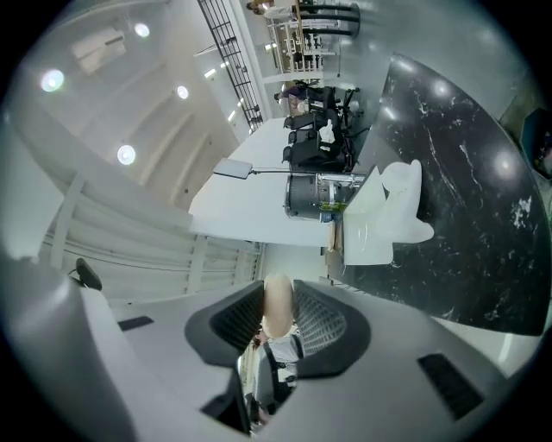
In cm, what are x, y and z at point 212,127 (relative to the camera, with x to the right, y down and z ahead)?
(-334.6, -463.5, 553.7)

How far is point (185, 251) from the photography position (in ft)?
6.50

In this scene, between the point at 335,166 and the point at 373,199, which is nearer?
the point at 373,199

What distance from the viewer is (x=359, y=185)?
516mm

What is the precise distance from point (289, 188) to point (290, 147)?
812mm

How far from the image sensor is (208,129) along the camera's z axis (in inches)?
219.80

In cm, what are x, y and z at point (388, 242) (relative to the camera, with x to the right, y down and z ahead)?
(29.9, 6.8, 28.2)

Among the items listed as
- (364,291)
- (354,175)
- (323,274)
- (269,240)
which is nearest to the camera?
(364,291)

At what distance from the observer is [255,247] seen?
4.70 metres

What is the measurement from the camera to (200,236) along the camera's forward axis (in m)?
2.27

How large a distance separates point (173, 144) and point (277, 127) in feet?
15.28

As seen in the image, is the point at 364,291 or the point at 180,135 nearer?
the point at 364,291

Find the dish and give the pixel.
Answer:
(392, 212)

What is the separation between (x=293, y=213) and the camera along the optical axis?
1.90 meters

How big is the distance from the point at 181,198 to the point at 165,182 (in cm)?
106.9

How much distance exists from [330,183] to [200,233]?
1923mm

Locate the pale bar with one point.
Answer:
(279, 306)

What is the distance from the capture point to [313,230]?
5.091 ft

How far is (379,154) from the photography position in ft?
1.03
